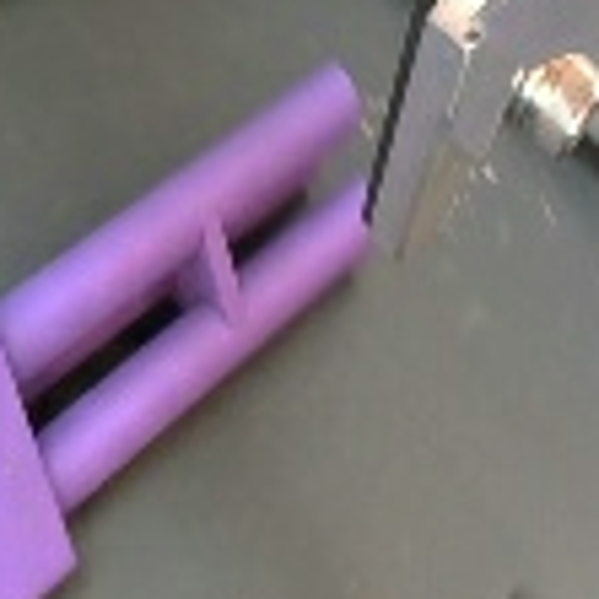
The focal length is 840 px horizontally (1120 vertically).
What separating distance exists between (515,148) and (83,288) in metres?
0.160

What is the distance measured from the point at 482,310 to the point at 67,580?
0.133 meters

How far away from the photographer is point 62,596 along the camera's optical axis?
0.675 ft

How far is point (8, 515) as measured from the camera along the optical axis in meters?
0.177

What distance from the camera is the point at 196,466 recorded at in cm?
22.5

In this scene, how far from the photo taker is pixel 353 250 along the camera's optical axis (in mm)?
238

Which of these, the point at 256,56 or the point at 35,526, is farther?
the point at 256,56

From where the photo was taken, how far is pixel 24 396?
190mm

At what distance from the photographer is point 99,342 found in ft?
0.687

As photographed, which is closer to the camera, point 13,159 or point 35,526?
point 35,526

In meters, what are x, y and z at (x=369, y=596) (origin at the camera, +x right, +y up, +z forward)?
(0.016, -0.055, 0.224)

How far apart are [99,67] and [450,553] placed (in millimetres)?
150

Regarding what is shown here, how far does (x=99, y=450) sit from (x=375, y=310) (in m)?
0.093

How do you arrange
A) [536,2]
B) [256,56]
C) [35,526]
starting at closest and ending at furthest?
[536,2] < [35,526] < [256,56]

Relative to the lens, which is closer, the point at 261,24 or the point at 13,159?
the point at 13,159

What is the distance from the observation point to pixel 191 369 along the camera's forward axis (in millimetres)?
209

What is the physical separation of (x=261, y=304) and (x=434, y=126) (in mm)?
104

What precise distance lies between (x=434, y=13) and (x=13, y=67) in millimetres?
183

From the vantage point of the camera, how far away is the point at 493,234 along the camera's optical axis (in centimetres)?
27.3

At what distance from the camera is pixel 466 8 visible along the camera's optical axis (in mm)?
114

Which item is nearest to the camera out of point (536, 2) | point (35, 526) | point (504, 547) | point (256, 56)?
point (536, 2)

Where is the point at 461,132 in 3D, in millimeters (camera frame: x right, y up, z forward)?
(22, 18, 120)

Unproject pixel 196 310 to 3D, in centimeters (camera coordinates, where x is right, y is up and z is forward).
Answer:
(-2.6, -0.2, 21.6)
